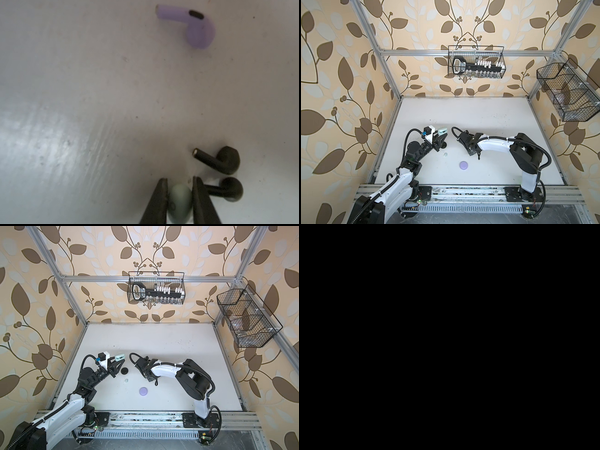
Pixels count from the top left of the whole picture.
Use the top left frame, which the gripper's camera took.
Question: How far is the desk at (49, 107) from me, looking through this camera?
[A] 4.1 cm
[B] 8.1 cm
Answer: B

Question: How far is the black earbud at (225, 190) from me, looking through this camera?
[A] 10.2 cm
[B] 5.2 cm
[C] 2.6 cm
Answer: A

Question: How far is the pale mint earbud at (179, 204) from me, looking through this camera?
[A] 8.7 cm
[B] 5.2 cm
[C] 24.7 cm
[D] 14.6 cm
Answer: A

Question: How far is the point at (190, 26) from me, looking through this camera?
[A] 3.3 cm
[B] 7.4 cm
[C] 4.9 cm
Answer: B

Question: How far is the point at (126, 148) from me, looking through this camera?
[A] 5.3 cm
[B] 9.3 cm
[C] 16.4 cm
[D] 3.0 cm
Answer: B

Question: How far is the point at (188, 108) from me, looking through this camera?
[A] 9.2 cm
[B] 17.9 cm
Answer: A

